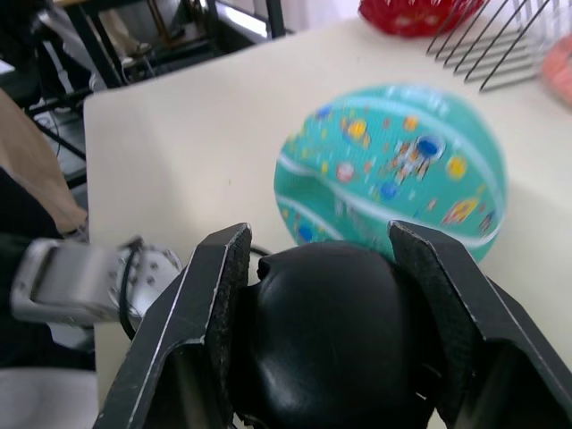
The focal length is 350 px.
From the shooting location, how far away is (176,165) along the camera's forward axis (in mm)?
472

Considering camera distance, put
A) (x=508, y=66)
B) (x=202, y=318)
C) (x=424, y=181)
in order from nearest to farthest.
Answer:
(x=202, y=318) < (x=424, y=181) < (x=508, y=66)

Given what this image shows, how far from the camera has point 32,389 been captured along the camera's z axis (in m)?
0.36

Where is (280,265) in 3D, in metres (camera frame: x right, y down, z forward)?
(-0.001, 0.012, 0.078)

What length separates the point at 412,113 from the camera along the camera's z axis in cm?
20.5

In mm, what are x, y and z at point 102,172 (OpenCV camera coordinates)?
(-257, -57, 489)

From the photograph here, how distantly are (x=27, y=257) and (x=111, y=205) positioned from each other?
0.625 feet

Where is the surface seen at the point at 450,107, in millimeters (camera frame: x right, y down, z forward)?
(98, -62, 205)

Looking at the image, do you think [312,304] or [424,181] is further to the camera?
[424,181]

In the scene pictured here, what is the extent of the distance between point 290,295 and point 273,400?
1.9 centimetres

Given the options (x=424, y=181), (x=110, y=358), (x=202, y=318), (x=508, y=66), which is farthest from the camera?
(x=508, y=66)

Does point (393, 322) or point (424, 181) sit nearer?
point (393, 322)

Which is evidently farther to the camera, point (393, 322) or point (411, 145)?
point (411, 145)

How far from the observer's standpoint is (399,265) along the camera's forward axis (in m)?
0.09

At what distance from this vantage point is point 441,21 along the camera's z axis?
1.965 ft

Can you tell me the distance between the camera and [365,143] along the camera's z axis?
0.21 meters

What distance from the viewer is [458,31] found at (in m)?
0.61

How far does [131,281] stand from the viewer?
24.9 centimetres

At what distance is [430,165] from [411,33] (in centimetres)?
53.5

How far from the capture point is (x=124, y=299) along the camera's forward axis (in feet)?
0.79

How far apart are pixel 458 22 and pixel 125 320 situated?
2.244 feet

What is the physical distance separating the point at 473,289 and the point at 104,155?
0.55 metres
